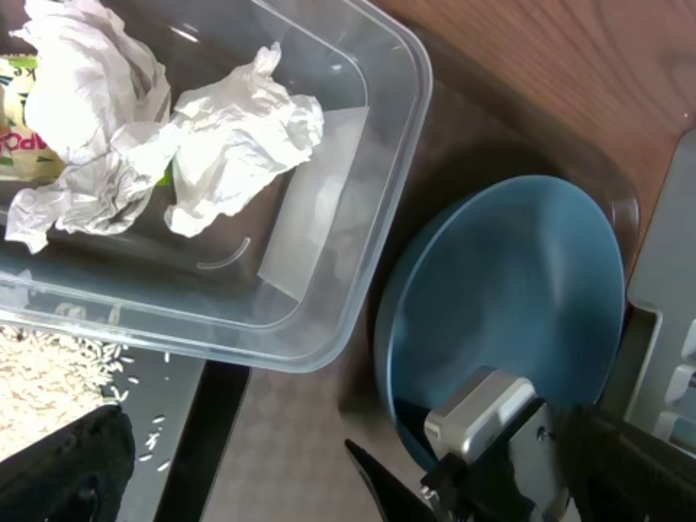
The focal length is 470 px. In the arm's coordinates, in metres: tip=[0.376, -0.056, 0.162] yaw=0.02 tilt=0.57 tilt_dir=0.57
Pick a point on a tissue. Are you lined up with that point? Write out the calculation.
Tissue: at (237, 138)
Spot straight below the gripper: (218, 311)
Error right in the picture ≈ 0.013 m
Error up in the picture ≈ 0.065 m
Picture right, in the arm's axes = (cos(yaw), sin(yaw)) = (cos(0.02), sin(0.02)) = (1.000, 0.020)
Picture up, in the arm's axes = (-sin(yaw), cos(yaw)) = (-0.020, 1.000)
Move = error right · picture right + error up · picture up = 0.013 · (1.000, 0.020) + 0.065 · (-0.020, 1.000) = (0.012, 0.065) m
New position = tip + move = (0.376, -0.056) + (0.012, 0.065) = (0.388, 0.009) m
Length of the move = √(0.012² + 0.065²) = 0.066 m
Lined up (within 0.02 m)? 0.066 ≥ 0.02, so no
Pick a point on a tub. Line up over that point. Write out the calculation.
Tub: at (403, 87)
Spot straight below the gripper: (218, 311)
Error right in the picture ≈ 0.070 m
Error up in the picture ≈ 0.085 m
Picture right, in the arm's axes = (cos(yaw), sin(yaw)) = (cos(0.02), sin(0.02)) = (1.000, 0.020)
Picture up, in the arm's axes = (-sin(yaw), cos(yaw)) = (-0.020, 1.000)
Move = error right · picture right + error up · picture up = 0.070 · (1.000, 0.020) + 0.085 · (-0.020, 1.000) = (0.068, 0.086) m
New position = tip + move = (0.376, -0.056) + (0.068, 0.086) = (0.444, 0.030) m
Length of the move = √(0.068² + 0.086²) = 0.110 m
Lined up to begin with (within 0.02 m)? 0.110 ≥ 0.02, so no
